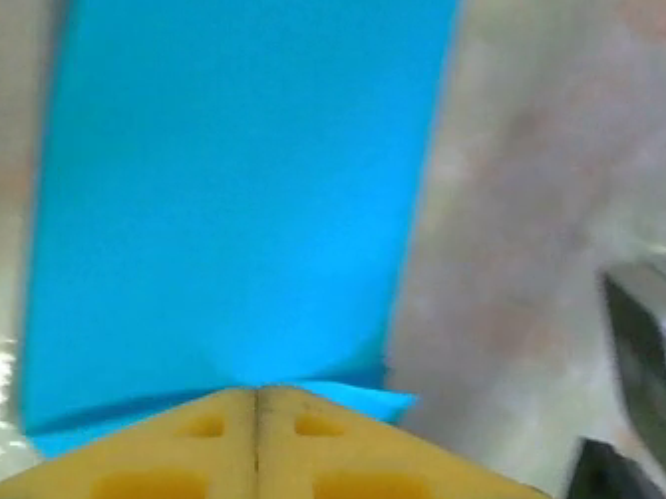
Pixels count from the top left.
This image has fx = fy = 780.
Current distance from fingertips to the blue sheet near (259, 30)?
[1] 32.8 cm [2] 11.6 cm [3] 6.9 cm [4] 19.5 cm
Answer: 3
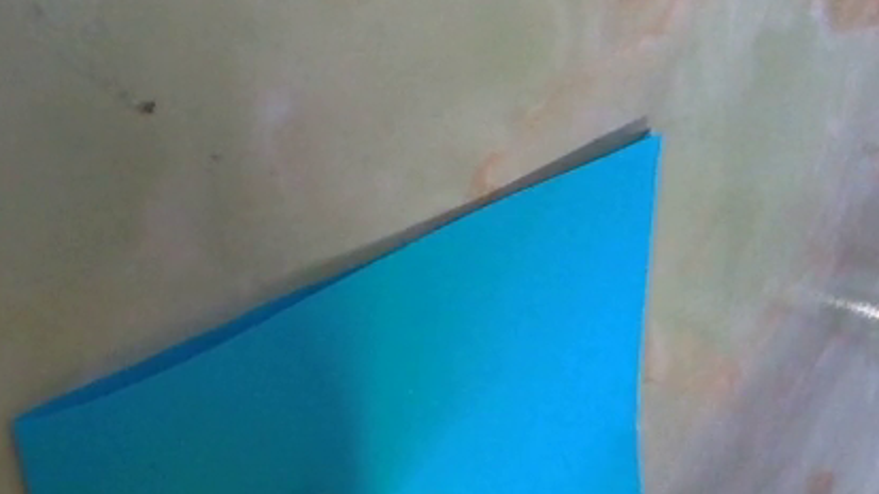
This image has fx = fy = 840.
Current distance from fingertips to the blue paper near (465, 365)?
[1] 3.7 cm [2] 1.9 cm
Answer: 2
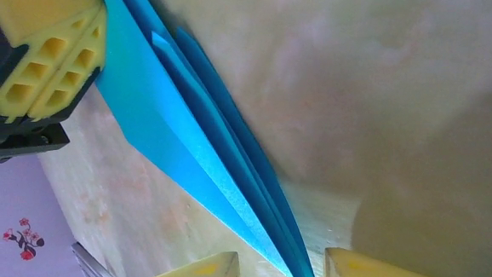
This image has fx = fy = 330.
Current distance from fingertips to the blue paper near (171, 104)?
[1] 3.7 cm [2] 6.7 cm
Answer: 2
